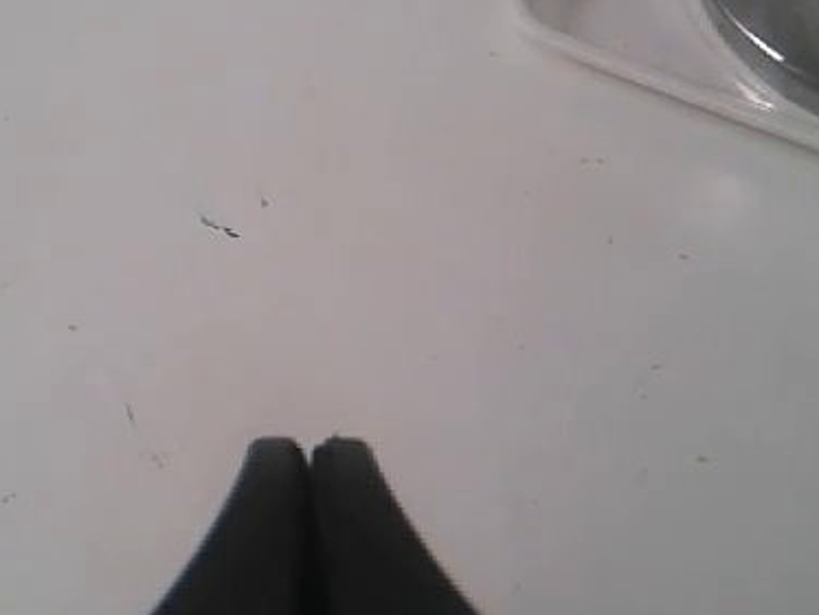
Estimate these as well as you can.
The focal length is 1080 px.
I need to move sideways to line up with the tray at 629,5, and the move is 11.8 cm to the right.
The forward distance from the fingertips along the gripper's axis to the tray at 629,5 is 29.0 cm.
